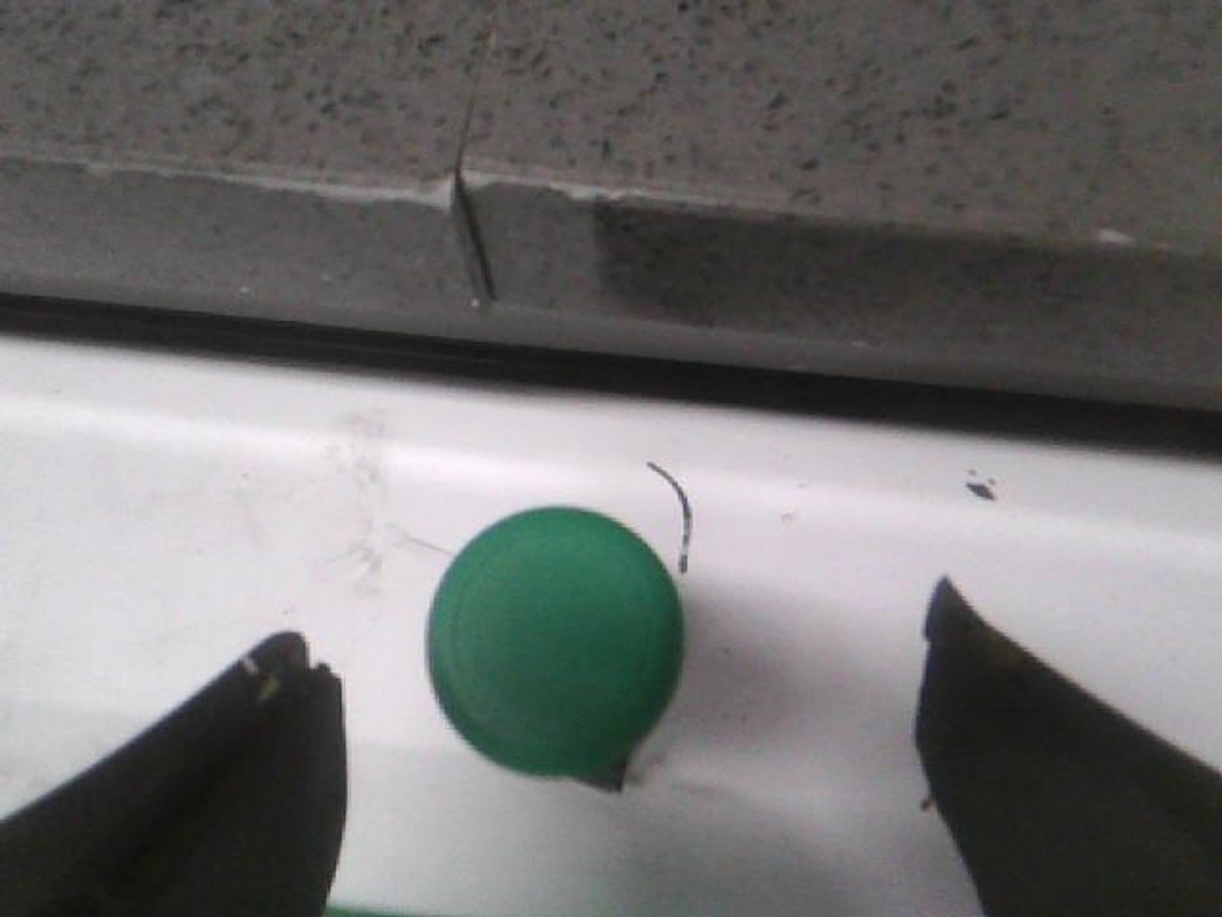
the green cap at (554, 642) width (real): 3.8 cm
